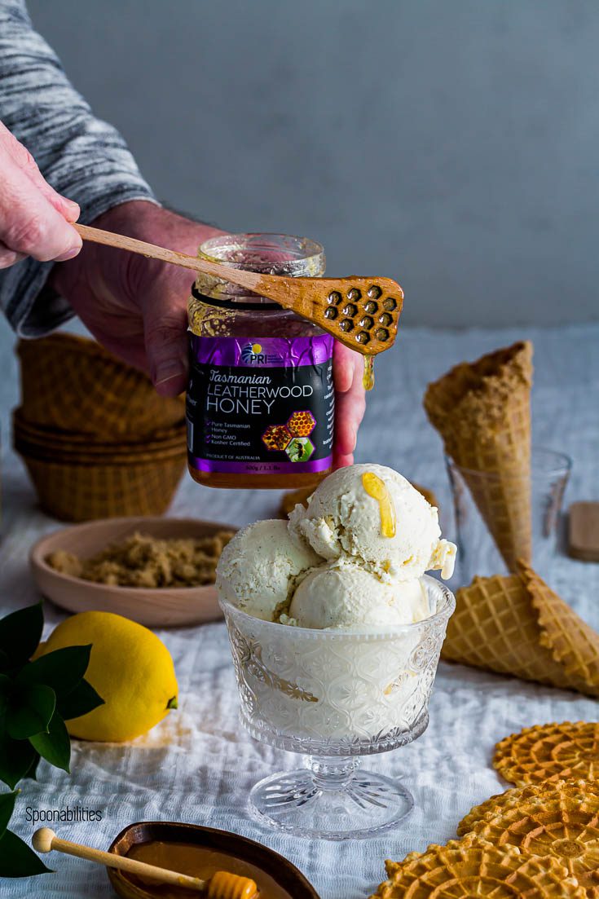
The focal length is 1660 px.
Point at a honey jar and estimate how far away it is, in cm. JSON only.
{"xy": [258, 372], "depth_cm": 79.0}
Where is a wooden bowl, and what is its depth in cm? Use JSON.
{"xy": [125, 597], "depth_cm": 95.9}
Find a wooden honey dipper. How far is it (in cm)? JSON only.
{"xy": [306, 297], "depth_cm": 79.0}
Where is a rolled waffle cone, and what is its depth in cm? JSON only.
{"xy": [492, 439], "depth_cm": 101.9}
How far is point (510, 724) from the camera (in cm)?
87.1
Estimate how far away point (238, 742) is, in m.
0.854
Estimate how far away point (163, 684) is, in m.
0.833
